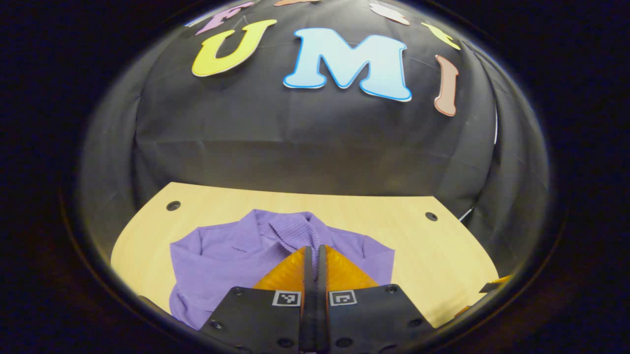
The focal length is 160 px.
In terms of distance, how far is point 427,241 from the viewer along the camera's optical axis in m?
0.330

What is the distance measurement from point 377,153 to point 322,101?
0.253 m

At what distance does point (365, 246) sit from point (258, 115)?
0.494 meters

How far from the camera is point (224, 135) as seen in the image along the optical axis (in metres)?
0.436

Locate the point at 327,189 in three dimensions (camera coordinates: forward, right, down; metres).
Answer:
(0.541, 0.044, 0.032)

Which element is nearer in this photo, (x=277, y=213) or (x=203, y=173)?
(x=277, y=213)

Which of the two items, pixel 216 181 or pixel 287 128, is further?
pixel 216 181

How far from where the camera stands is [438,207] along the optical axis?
0.493 m

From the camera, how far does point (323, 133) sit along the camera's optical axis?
44.2 cm

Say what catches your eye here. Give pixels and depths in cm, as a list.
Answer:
- black cloth wall [315, 142]: 45.6 cm

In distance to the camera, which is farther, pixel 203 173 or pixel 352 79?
pixel 203 173

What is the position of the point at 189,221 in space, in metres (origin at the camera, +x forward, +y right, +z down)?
(0.320, -0.348, 0.127)

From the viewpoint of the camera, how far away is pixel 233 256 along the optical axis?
0.863 feet

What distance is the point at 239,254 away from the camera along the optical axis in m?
0.273

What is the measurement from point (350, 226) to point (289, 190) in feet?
0.824

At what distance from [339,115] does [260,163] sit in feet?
0.979

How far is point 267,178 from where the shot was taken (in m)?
0.513

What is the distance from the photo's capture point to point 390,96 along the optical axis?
374mm
